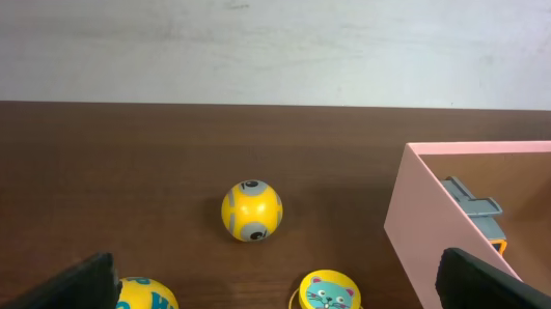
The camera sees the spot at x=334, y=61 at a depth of 23.1 inches.
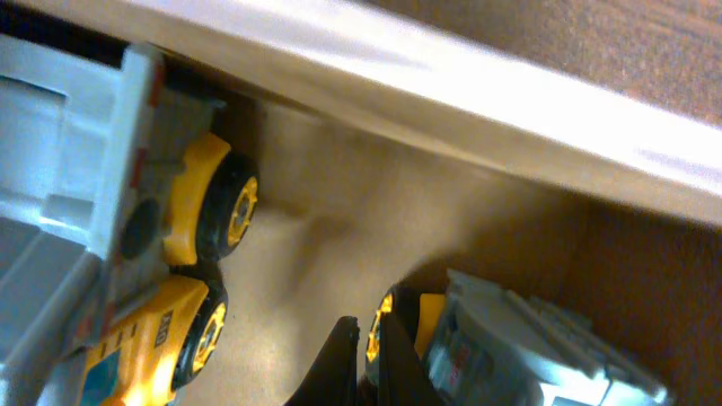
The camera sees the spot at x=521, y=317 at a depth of 4.3 inches.
